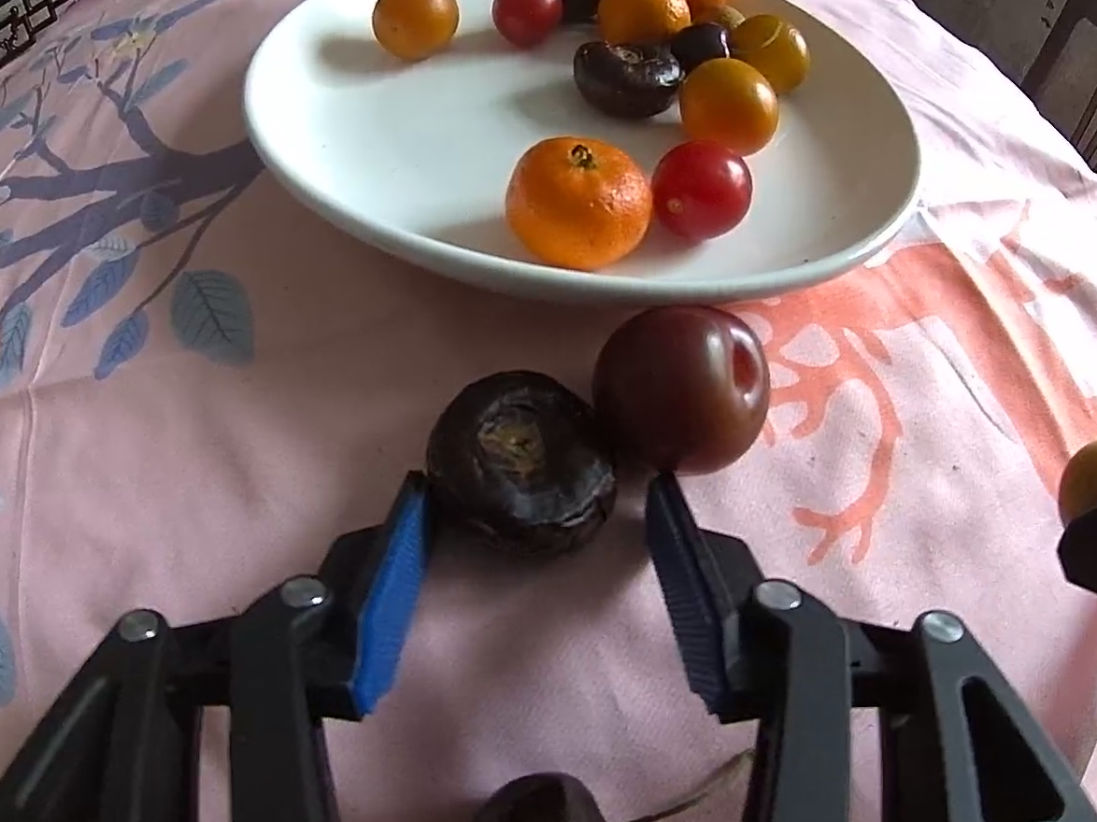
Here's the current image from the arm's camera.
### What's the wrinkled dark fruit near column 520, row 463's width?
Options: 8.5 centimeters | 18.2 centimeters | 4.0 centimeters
4.0 centimeters

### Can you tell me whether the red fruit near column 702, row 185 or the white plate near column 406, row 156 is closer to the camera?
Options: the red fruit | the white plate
the red fruit

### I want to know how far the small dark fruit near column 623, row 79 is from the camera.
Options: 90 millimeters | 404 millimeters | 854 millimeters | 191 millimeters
191 millimeters

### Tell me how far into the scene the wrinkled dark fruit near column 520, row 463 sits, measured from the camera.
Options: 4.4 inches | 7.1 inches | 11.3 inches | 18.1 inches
4.4 inches

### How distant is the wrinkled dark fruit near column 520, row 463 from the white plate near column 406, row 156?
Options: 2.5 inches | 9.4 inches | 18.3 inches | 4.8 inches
4.8 inches

